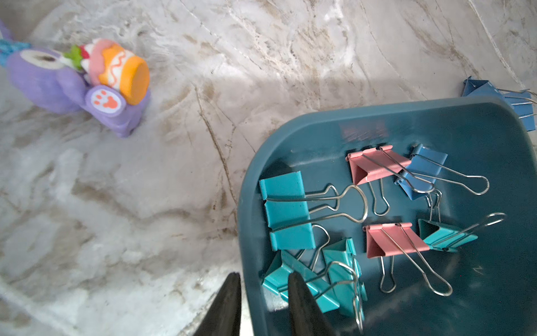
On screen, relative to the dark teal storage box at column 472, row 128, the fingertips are lower.
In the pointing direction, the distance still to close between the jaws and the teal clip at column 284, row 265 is 2.5 centimeters.
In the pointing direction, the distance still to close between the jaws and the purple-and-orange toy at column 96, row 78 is 4.2 centimeters.
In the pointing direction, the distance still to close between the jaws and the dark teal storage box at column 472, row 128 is 9.8 centimeters.
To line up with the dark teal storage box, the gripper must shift right.
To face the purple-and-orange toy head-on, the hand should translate 8.5 centimeters to the left and 8.5 centimeters up.
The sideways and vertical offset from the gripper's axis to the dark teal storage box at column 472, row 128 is 17.7 centimeters to the right and 4.7 centimeters up.
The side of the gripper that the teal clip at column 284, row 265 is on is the right.
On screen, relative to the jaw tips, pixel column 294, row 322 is lower.
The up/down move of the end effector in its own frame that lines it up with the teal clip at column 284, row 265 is 2.1 centimeters down.
